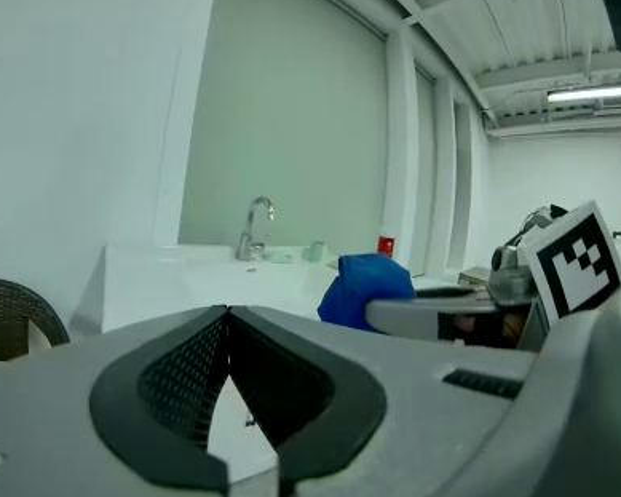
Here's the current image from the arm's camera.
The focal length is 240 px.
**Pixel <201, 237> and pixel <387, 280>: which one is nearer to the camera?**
pixel <387, 280>

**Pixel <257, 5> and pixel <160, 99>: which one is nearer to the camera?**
pixel <160, 99>

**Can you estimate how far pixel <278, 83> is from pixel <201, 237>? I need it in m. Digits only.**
0.905

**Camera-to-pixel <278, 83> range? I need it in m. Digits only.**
1.093

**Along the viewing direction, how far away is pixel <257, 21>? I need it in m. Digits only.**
0.924

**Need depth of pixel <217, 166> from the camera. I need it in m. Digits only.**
0.967

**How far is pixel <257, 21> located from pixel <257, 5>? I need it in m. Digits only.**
0.121

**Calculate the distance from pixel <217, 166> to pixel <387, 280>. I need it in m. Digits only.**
0.964

